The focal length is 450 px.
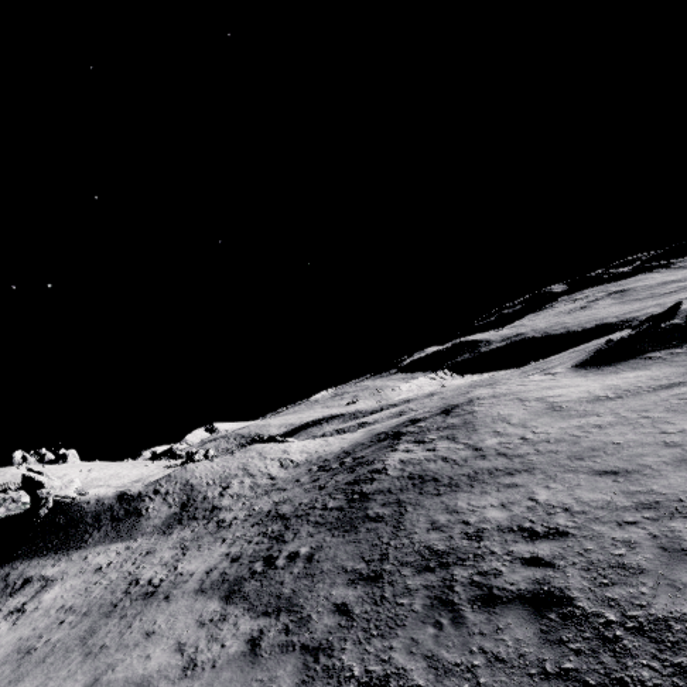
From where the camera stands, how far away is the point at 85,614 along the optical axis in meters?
16.5

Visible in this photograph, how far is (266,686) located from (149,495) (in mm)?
27342

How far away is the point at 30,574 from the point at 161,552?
405 inches

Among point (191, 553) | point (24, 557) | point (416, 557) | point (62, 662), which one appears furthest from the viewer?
point (24, 557)

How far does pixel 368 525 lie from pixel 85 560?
20356mm

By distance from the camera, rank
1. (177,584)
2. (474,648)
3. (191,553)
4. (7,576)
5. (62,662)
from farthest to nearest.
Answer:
(7,576), (191,553), (177,584), (62,662), (474,648)

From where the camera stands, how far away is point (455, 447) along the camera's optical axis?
17.5 metres

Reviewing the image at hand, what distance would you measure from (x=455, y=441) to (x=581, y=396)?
246 inches

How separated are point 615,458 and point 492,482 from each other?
335 cm

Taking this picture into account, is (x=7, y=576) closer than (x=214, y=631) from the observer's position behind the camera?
No

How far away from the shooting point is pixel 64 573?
24.4 metres

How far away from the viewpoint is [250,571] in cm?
1349

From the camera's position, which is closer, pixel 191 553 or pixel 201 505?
pixel 191 553

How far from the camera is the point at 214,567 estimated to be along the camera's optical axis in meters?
15.6

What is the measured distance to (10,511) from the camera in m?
43.8

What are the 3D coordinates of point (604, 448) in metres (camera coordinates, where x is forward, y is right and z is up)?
(12.32, 7.49, -3.08)

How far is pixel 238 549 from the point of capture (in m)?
16.6

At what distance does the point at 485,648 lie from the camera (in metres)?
6.57

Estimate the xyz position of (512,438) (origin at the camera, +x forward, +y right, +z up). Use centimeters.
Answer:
(1612, 626, -361)

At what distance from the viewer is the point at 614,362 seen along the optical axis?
83.4ft

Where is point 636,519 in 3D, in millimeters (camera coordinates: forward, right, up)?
(8316, 5762, -3495)

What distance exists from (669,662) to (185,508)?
28.1 m

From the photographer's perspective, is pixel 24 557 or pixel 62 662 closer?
pixel 62 662
